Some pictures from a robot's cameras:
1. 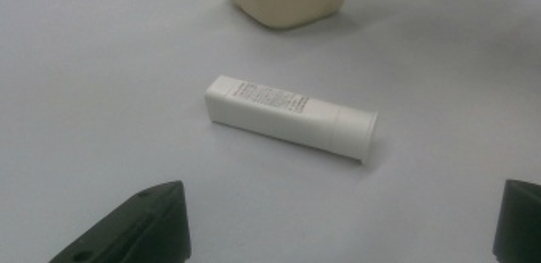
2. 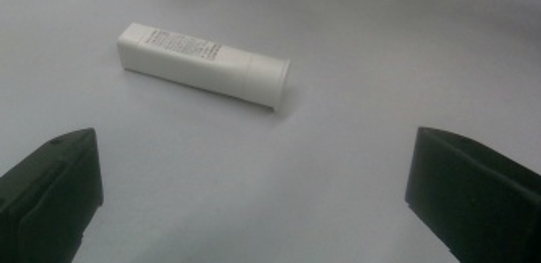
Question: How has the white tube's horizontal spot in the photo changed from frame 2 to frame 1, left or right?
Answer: right

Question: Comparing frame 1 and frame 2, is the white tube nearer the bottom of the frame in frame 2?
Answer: no

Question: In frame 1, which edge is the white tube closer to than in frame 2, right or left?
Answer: right

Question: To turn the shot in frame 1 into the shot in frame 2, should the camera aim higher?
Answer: no

